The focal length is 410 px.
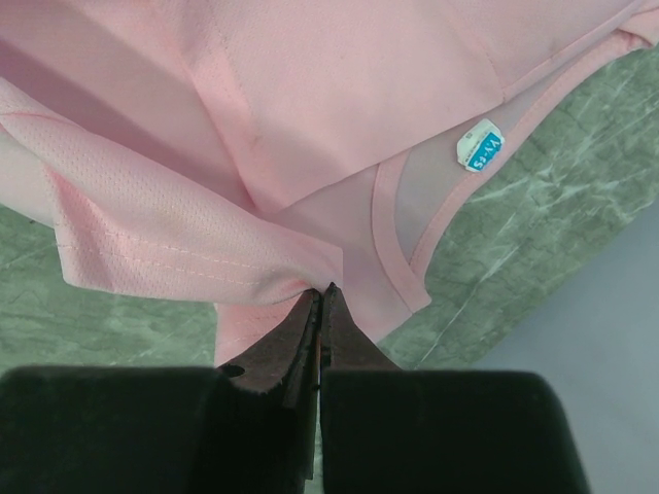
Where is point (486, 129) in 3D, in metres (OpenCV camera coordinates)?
(0.073, -0.057, 0.199)

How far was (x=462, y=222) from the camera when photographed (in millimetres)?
240

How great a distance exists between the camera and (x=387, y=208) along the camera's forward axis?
20.9 cm

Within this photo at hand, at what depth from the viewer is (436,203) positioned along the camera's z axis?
21.5cm

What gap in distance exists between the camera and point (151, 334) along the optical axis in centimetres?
22.5

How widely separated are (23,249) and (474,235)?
0.237m

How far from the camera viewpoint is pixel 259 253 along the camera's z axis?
144mm

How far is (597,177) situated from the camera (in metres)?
0.249

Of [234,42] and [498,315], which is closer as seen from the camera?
[234,42]

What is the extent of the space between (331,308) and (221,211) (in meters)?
0.054

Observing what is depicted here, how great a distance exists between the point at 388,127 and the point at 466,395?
0.170m

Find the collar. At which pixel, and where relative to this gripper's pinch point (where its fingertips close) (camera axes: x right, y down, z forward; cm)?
[396,252], offset (3.8, -1.4, 7.4)

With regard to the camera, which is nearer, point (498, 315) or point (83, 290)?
point (83, 290)

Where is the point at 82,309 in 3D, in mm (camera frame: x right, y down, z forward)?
(-132, 33, 208)

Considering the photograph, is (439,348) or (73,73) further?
(439,348)

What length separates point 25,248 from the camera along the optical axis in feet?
0.614

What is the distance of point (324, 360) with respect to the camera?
0.274ft

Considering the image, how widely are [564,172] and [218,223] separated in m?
0.206
